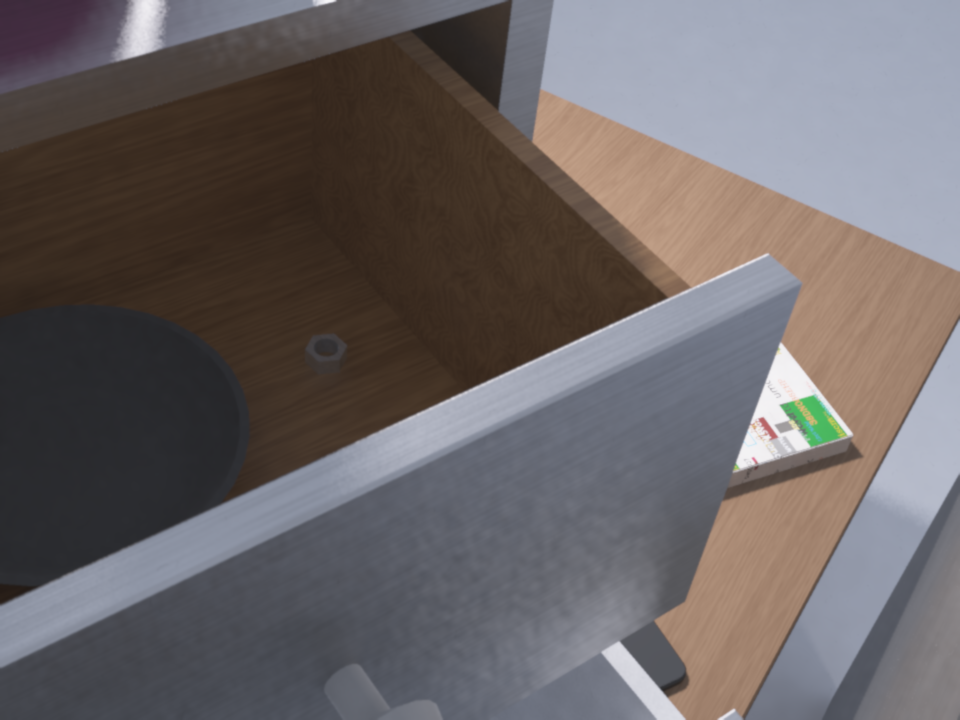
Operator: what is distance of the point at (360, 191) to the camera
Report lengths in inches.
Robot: 18.8 in
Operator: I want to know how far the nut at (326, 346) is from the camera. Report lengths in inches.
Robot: 18.6 in
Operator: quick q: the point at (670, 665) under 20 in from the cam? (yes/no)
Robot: No
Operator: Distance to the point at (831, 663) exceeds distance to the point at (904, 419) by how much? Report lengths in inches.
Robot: 27.7 in
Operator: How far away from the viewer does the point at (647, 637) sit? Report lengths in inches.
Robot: 38.3 in
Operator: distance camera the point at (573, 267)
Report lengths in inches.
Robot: 14.9 in
